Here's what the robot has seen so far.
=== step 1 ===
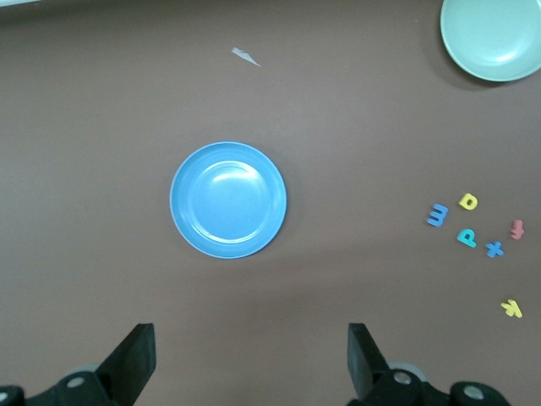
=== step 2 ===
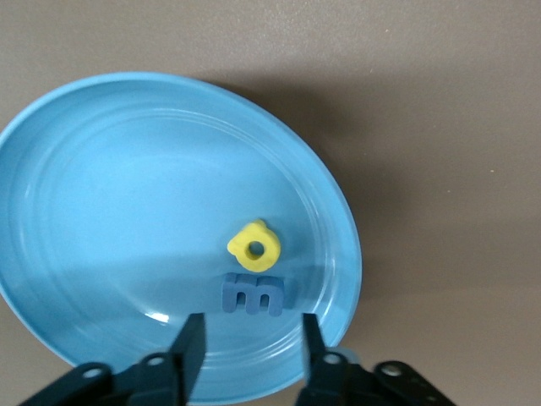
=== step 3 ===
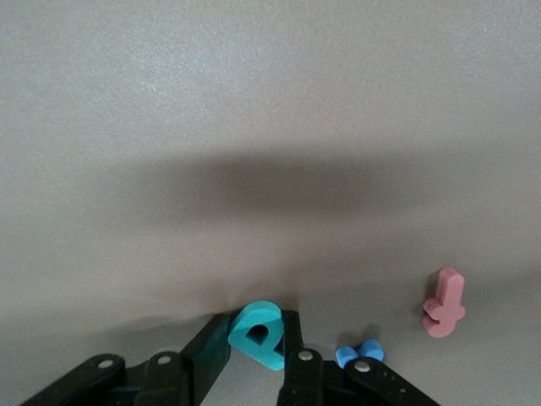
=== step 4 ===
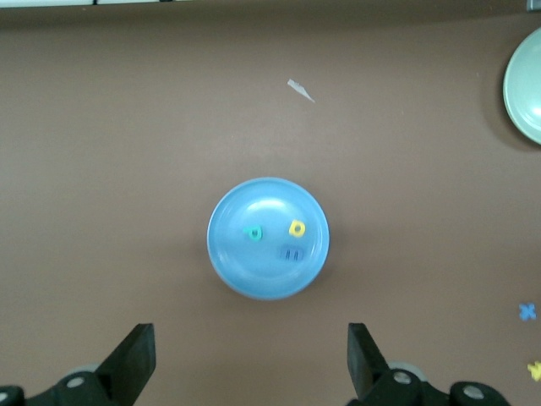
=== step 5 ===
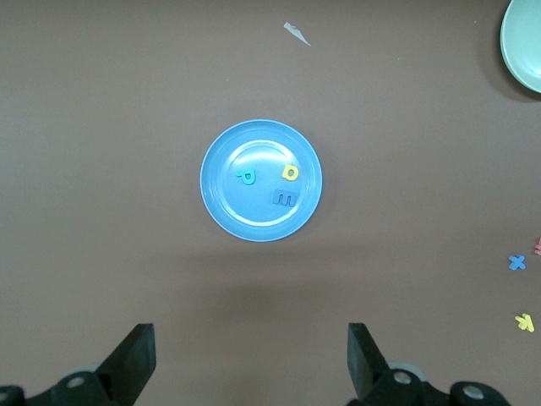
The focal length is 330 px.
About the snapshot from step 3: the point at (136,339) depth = 15 centimeters.
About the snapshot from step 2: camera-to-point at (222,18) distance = 15 centimeters.
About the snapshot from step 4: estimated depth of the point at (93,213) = 55 centimeters.
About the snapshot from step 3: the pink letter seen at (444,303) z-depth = 16 centimeters.
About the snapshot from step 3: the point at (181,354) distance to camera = 12 centimeters.
